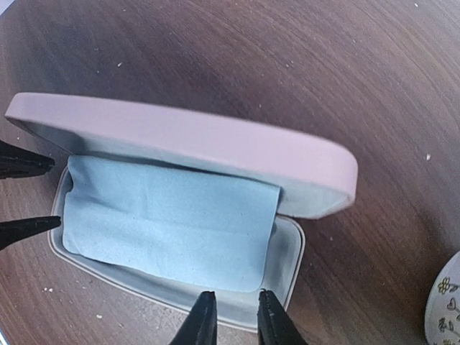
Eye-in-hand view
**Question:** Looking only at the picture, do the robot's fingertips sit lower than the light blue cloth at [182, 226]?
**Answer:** Yes

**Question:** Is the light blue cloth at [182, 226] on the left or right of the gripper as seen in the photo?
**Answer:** Left

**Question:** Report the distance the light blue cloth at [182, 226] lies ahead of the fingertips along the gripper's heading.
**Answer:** Approx. 45 mm

